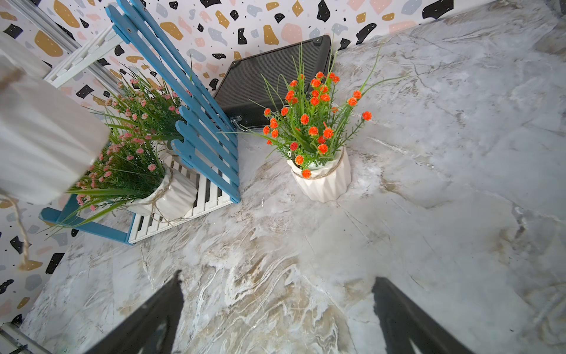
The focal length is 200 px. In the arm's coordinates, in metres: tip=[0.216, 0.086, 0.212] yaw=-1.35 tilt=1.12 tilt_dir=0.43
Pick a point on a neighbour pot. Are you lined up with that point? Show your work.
Neighbour pot: pixel (329, 181)
Going straight down, the gripper lands at: (345, 311)
Error right in the picture ≈ 0.012 m (as if seen from straight overhead; perspective puts the point's pixel left of the landing spot)
Error up in the picture ≈ 0.144 m
Picture right, in the arm's axes = (cos(yaw), sin(yaw)) = (cos(-1.35), sin(-1.35)) = (0.219, -0.976)
Picture up, in the arm's axes = (-sin(yaw), cos(yaw)) = (0.976, 0.219)
Move = error right × picture right + error up × picture up = 0.012 × (0.219, -0.976) + 0.144 × (0.976, 0.219) = (0.143, 0.020) m
Target = tip + move = (0.216, 0.086) + (0.143, 0.020) = (0.359, 0.106) m
Length of the move = √(0.143² + 0.020²) = 0.144 m
Lined up (within 0.02 m)? 0.144 ≥ 0.02, so no
